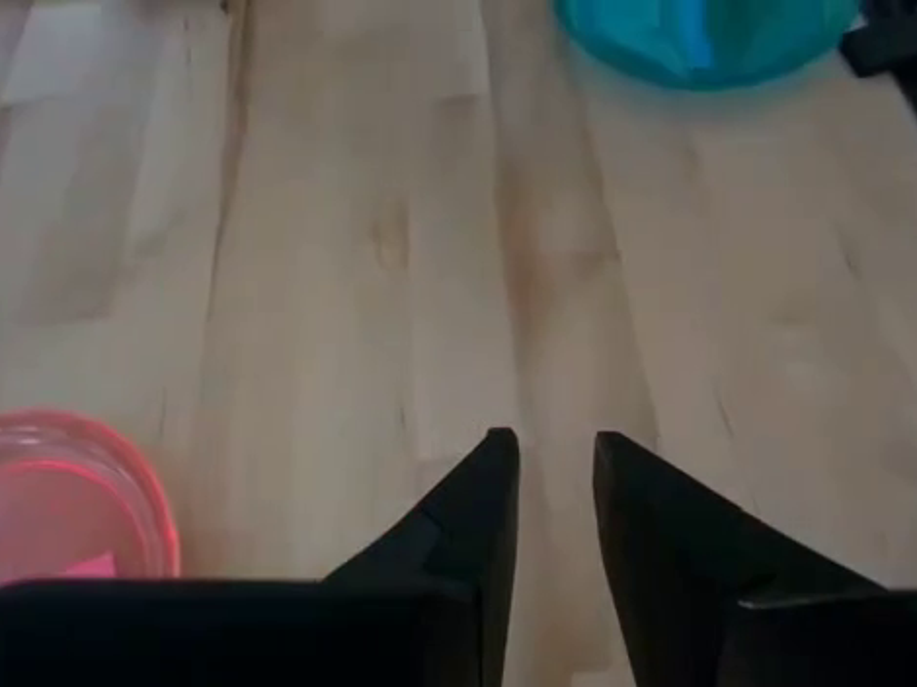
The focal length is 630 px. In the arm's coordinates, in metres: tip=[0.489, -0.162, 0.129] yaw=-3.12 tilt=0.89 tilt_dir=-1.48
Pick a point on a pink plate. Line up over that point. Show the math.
Pink plate: pixel (16, 512)
Going straight down, the gripper lands at: (569, 601)
Gap right in the image ≈ -0.215 m
Gap up in the image ≈ 0.034 m
Image right, in the arm's axes = (cos(yaw), sin(yaw)) = (cos(-3.12), sin(-3.12)) = (-1.000, -0.022)
Image up, in the arm's axes = (-sin(yaw), cos(yaw)) = (0.022, -1.000)
Move = gap right * image right + gap up * image up = -0.215 * (-1.000, -0.022) + 0.034 * (0.022, -1.000) = (0.216, -0.029) m
Goal = tip + move = (0.489, -0.162) + (0.216, -0.029) = (0.705, -0.191) m
Distance to move = sqrt(0.216^2 + (-0.029)^2) = 0.218 m
Lined up before the move (within 0.02 m)? 0.218 >= 0.02, so no
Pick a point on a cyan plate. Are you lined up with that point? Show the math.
Cyan plate: pixel (709, 40)
Going straight down, the gripper lands at: (569, 601)
Gap right in the image ≈ 0.087 m
Gap up in the image ≈ 0.274 m
Image right, in the arm's axes = (cos(yaw), sin(yaw)) = (cos(-3.12), sin(-3.12)) = (-1.000, -0.022)
Image up, in the arm's axes = (-sin(yaw), cos(yaw)) = (0.022, -1.000)
Move = gap right * image right + gap up * image up = 0.087 * (-1.000, -0.022) + 0.274 * (0.022, -1.000) = (-0.081, -0.276) m
Goal = tip + move = (0.489, -0.162) + (-0.081, -0.276) = (0.408, -0.438) m
Distance to move = sqrt((-0.081)^2 + (-0.276)^2) = 0.288 m
Lined up (within 0.02 m)? 0.288 >= 0.02, so no
